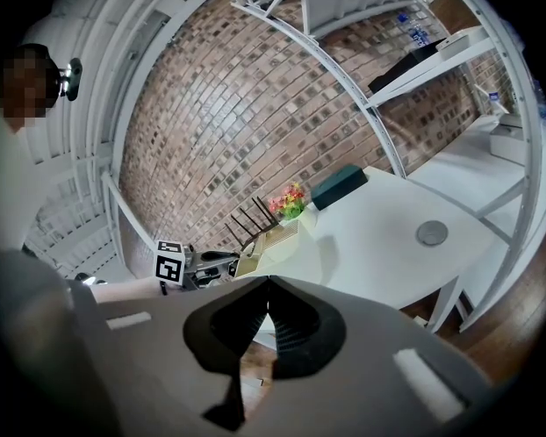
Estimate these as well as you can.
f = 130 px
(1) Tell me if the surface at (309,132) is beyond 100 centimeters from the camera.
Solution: No
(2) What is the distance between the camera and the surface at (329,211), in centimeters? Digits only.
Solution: 49.9
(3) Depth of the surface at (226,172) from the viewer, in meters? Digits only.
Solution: 0.743
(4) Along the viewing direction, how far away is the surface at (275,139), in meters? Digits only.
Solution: 0.596
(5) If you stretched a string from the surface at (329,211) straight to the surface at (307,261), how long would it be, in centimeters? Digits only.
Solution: 31.1
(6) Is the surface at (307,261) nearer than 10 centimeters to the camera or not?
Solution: No
